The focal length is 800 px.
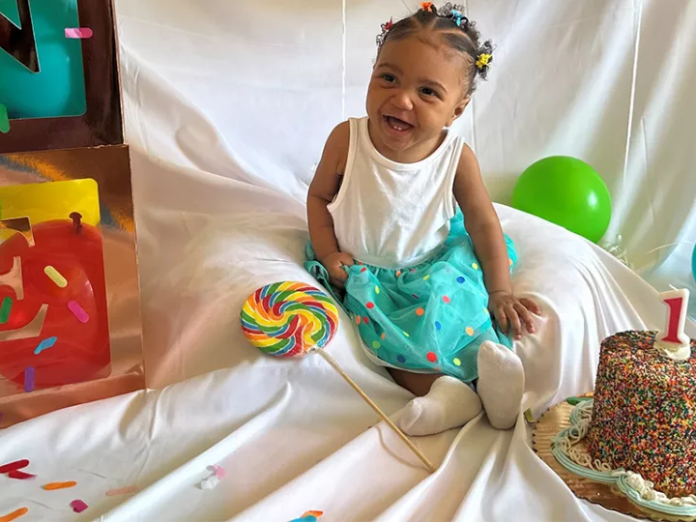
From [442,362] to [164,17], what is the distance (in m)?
1.17

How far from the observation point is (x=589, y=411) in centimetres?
139

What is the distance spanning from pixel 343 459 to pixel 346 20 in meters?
1.34

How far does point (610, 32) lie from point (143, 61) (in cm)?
131

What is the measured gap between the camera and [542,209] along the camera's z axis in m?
2.19

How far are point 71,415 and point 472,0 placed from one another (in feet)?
5.11

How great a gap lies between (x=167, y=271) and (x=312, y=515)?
0.73 m

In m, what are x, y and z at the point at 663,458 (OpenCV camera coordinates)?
(0.48, 0.30, 1.20)

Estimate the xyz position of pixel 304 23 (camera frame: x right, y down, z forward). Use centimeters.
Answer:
(-11, -64, 215)

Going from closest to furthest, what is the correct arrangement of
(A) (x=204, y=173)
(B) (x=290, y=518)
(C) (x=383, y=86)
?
(B) (x=290, y=518) → (C) (x=383, y=86) → (A) (x=204, y=173)

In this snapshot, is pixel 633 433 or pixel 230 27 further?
pixel 230 27

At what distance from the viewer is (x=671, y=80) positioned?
2324 millimetres

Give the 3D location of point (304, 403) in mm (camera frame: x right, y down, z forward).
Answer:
(-77, 252, 1420)

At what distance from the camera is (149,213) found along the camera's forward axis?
75.3 inches

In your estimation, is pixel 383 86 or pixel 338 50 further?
pixel 338 50

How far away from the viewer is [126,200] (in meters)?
1.35

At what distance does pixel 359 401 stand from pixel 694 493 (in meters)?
0.57

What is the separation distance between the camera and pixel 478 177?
1755mm

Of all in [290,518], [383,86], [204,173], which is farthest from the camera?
[204,173]

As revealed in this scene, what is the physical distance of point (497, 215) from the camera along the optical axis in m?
1.90

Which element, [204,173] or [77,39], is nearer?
[77,39]

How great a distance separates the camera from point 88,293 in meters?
1.38

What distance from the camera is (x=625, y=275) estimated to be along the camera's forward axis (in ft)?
5.96
